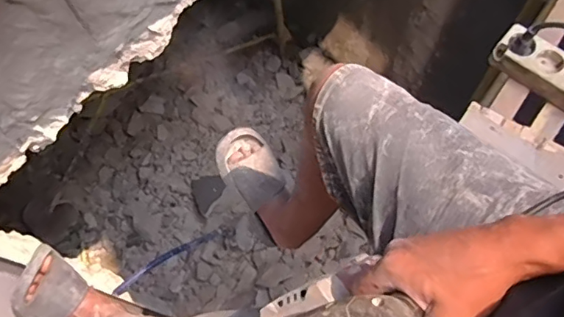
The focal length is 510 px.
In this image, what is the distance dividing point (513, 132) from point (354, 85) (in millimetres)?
278

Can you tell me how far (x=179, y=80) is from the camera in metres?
2.817

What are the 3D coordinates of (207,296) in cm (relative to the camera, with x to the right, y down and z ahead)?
(-34.4, 63.5, 233.7)

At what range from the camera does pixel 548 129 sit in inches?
29.37

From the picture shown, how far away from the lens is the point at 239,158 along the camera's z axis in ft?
3.272

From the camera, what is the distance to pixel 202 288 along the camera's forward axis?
235.4 centimetres

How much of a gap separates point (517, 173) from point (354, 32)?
2.174 metres

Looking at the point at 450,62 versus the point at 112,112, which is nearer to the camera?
the point at 450,62

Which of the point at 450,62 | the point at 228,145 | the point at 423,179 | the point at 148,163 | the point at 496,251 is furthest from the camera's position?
the point at 148,163

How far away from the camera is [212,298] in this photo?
7.644 feet

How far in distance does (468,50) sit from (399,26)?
48.2 cm

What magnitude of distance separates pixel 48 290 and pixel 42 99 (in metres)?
0.374

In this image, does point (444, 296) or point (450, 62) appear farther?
point (450, 62)

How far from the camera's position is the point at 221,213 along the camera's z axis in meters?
2.493

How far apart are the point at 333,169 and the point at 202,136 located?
217.3 centimetres

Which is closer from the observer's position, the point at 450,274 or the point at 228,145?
the point at 450,274

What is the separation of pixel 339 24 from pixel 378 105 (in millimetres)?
2135

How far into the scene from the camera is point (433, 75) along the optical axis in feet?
7.656

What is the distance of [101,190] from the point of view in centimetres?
273.5

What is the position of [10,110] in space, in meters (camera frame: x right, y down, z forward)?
(-0.425, -0.075, 0.792)

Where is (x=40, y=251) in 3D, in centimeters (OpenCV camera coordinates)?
(-45.3, 17.5, 94.6)

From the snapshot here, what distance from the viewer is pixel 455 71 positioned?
2.241 meters

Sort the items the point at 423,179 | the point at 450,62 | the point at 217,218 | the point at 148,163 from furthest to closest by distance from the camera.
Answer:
the point at 148,163 → the point at 217,218 → the point at 450,62 → the point at 423,179
